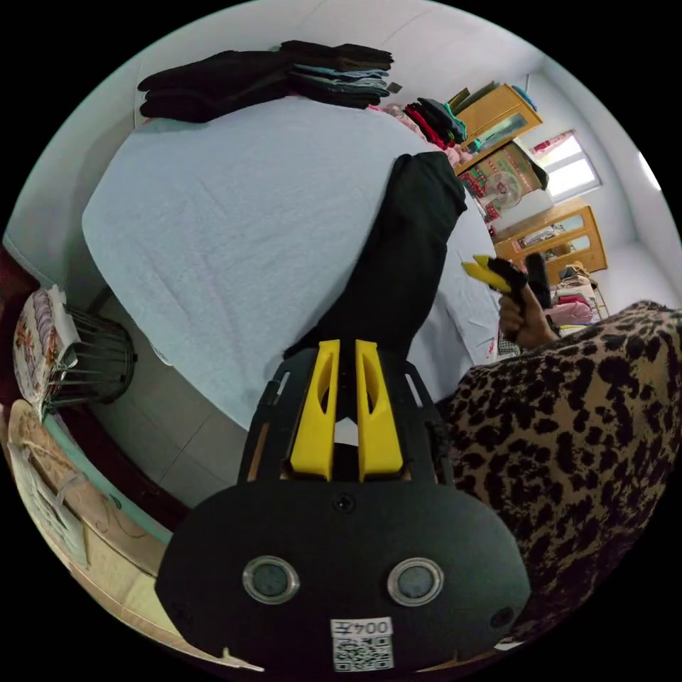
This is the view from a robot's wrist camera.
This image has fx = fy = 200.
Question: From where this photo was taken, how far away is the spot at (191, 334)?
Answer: 21 cm or so.

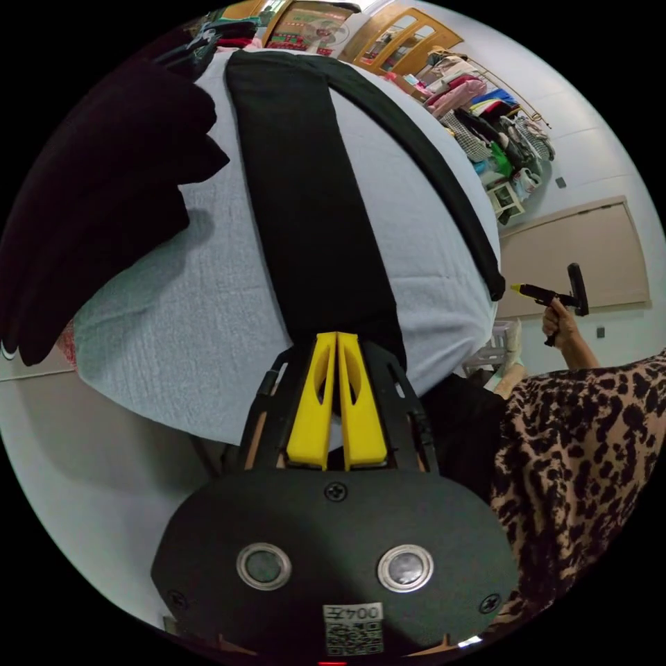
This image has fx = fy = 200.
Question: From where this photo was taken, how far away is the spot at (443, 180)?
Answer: 35 cm or so.

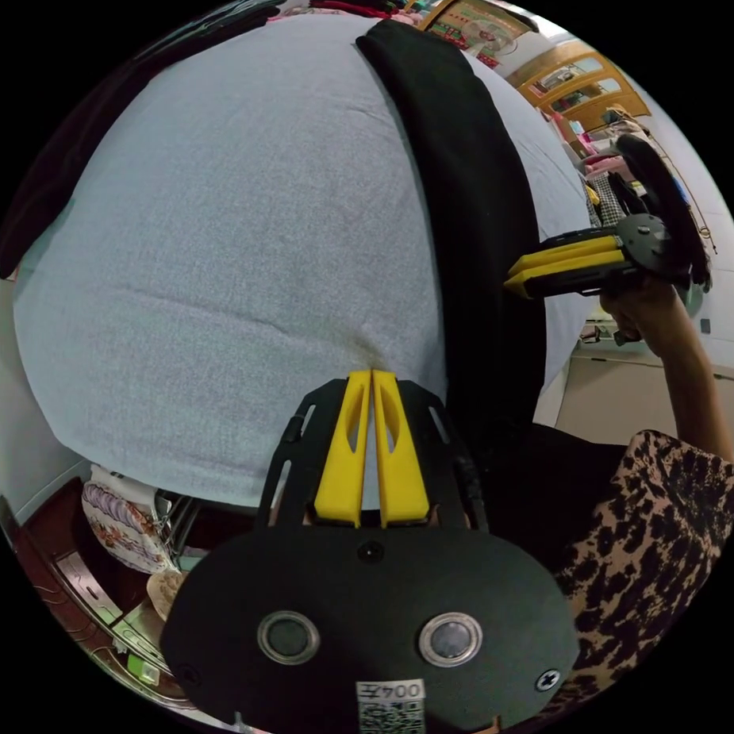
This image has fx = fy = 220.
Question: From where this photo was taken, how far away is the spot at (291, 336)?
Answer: 18 cm or so.

